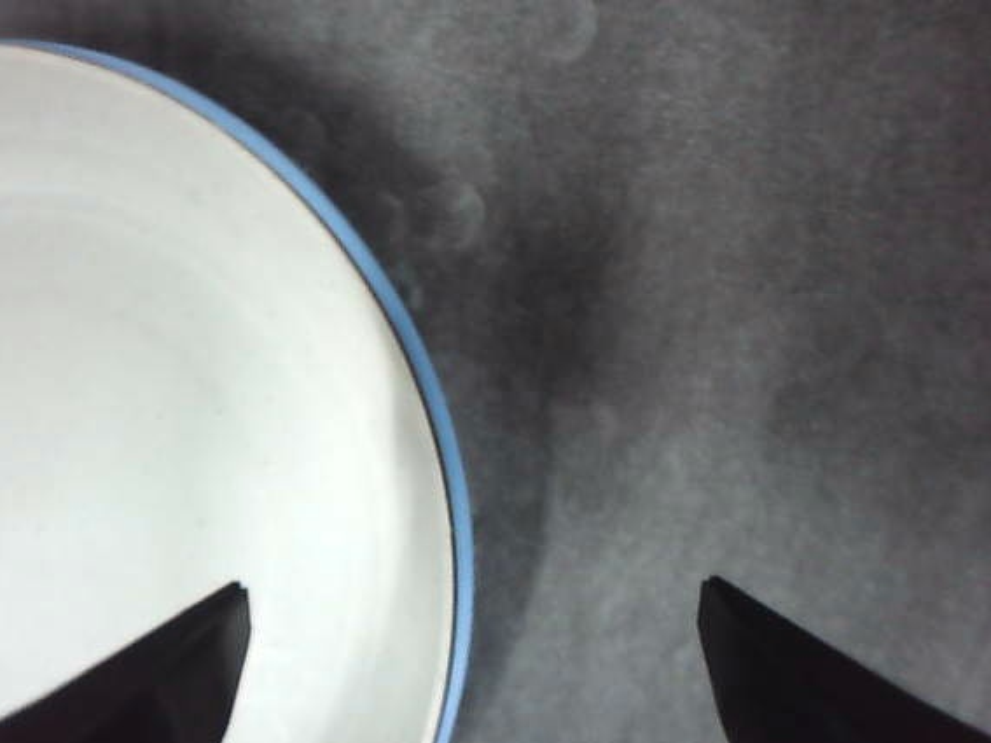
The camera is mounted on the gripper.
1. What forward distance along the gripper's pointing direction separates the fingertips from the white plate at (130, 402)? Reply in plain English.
Projected onto the approach axis, the distance from the fingertips to the white plate at (130, 402) comes to 2.3 in.
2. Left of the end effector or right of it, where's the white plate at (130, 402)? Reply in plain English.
With respect to the fingers, the white plate at (130, 402) is located on the left.
